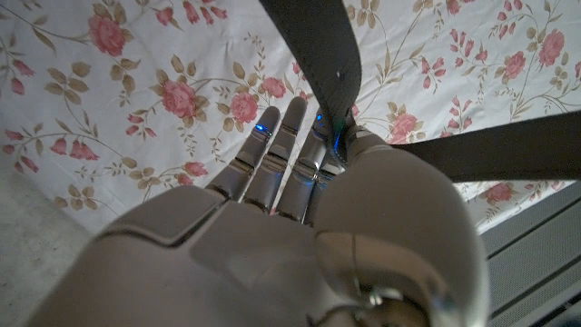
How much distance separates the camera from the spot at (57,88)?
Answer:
Estimated at 308 millimeters.
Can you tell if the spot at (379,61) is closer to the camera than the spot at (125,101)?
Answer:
no
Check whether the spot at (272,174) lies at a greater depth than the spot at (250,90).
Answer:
no
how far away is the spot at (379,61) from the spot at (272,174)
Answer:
Somewhere around 376 millimeters.
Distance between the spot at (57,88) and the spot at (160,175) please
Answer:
180 millimeters
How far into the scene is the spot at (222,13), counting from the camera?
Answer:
Looks like 316 millimeters.
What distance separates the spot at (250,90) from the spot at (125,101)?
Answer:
202 millimeters
